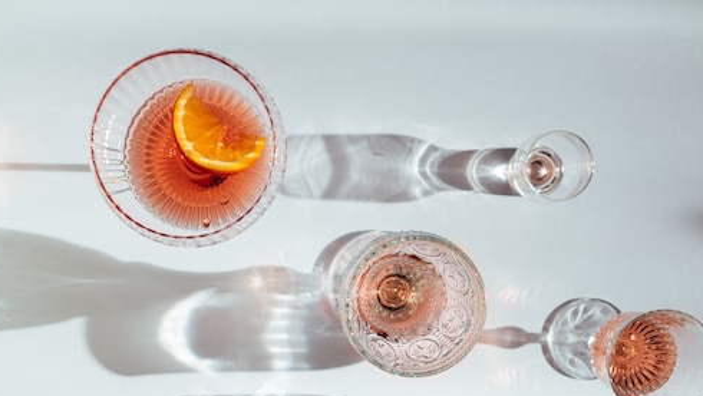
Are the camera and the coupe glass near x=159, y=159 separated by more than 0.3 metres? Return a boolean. true
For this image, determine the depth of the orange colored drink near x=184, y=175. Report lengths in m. 0.585 metres
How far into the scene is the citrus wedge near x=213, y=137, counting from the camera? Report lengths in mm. 578 millimetres
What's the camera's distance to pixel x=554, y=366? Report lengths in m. 0.644 metres
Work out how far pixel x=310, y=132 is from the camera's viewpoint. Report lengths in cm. 63.4 centimetres
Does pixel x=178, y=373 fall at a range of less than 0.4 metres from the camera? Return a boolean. false
